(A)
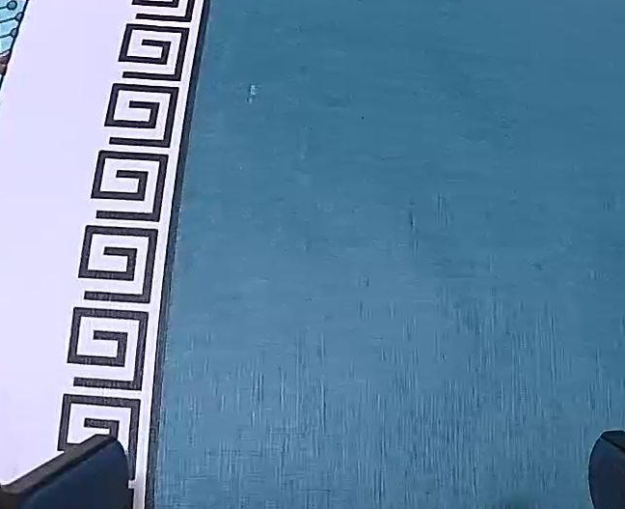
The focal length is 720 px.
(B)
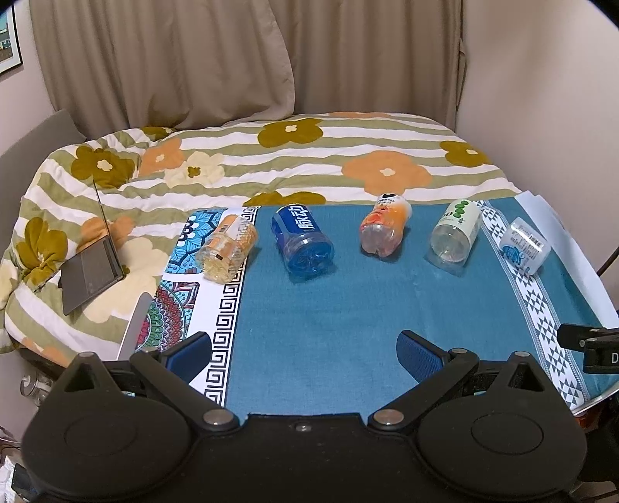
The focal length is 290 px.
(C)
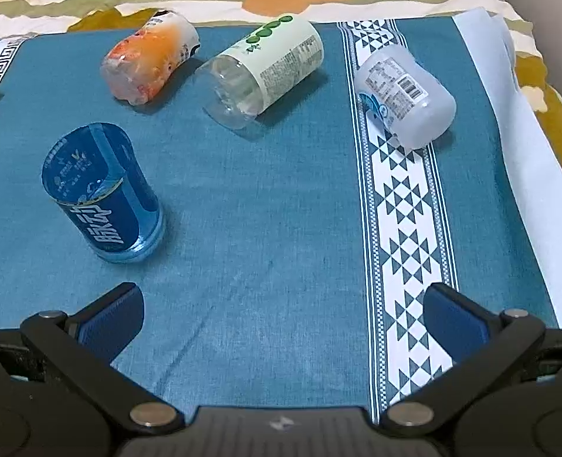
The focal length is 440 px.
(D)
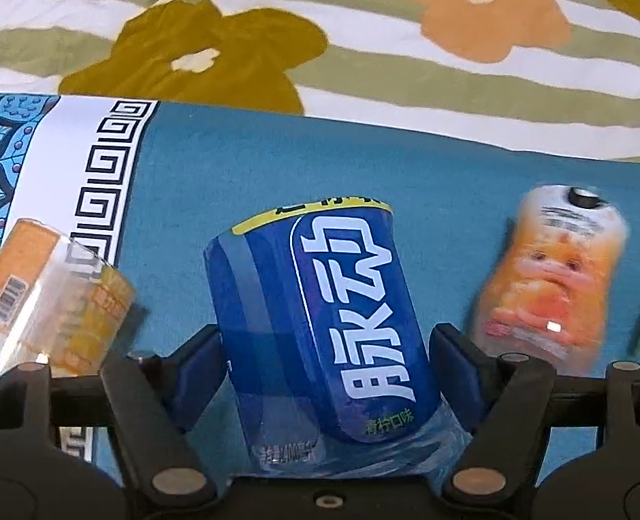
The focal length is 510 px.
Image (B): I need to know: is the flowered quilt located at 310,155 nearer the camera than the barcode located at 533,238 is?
no

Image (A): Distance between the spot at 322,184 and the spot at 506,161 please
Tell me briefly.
Approximately 0.065 meters.

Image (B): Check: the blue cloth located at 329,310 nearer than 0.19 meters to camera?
no

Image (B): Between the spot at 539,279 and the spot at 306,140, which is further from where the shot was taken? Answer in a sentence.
I'd go with the spot at 306,140.

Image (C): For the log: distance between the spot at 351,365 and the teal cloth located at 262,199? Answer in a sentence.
My estimate is 0.143 meters.

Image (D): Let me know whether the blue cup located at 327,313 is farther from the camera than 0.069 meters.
yes

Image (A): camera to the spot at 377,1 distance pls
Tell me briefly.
Depth: 0.254 meters.

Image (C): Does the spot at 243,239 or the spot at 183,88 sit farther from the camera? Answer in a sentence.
It's the spot at 183,88.

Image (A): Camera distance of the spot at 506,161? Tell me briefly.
0.238 meters, roughly.

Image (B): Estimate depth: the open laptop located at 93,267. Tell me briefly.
0.682 meters.

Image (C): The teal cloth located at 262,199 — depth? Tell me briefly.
Somewhere near 0.340 meters.

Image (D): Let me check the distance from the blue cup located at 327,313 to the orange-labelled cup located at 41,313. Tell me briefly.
Best guess: 0.101 meters.

